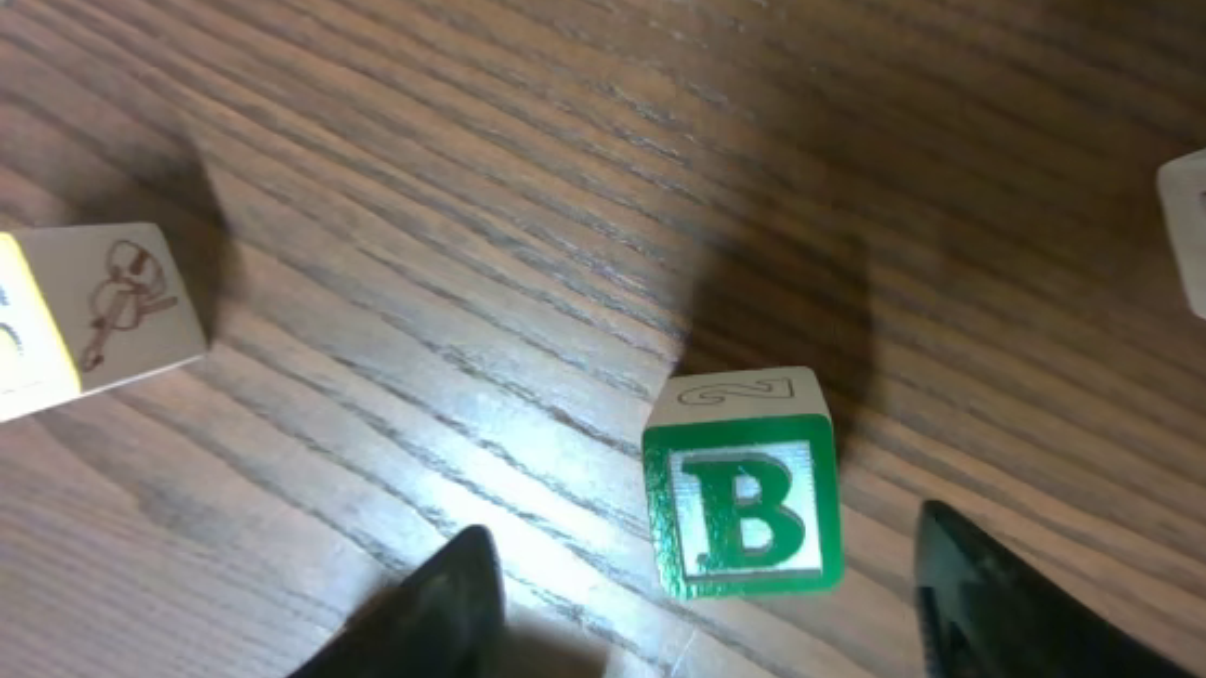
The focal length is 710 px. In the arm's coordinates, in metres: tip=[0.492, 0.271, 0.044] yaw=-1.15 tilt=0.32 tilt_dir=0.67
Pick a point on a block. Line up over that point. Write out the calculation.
Block: pixel (739, 427)
Going straight down, the gripper lands at: (693, 524)
Error right in the picture ~ 0.007 m
Error up in the picture ~ 0.016 m
Picture right, in the arm's axes = (cos(yaw), sin(yaw)) = (cos(-1.15), sin(-1.15)) = (0.408, -0.913)
Picture up, in the arm's axes = (-sin(yaw), cos(yaw)) = (0.913, 0.408)
Move = error right * picture right + error up * picture up = 0.007 * (0.408, -0.913) + 0.016 * (0.913, 0.408) = (0.017, 0.000) m
Goal = tip + move = (0.492, 0.271) + (0.017, 0.000) = (0.509, 0.271) m
Distance to move = sqrt(0.017**2 + 0.000**2) = 0.017 m
Lined up to begin with (within 0.02 m)? 0.017 < 0.02, so yes
